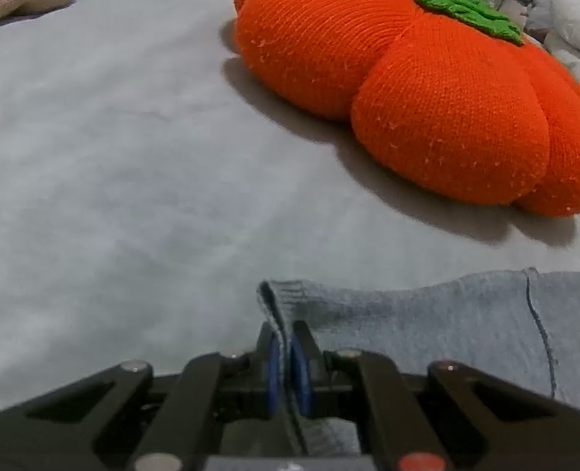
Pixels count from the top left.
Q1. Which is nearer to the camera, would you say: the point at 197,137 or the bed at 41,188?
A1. bed at 41,188

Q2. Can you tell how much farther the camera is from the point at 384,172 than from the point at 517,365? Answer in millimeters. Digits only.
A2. 96

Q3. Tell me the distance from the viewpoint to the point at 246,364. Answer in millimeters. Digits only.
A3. 105

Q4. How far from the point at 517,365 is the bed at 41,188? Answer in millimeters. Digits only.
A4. 256

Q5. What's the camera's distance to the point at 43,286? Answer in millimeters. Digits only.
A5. 162

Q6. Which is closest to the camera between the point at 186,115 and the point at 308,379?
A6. point at 308,379

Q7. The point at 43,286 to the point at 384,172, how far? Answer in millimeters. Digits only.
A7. 223

